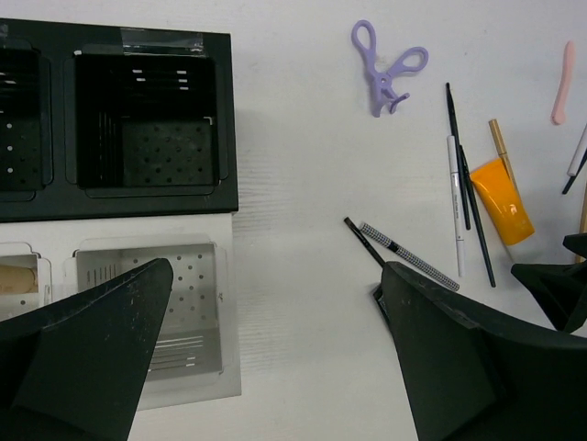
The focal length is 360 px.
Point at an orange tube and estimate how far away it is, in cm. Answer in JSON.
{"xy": [493, 186], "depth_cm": 38.5}
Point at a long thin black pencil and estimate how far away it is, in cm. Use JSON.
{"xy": [449, 96], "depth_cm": 38.5}
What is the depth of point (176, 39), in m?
0.202
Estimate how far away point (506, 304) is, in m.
0.397
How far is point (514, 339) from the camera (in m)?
0.067
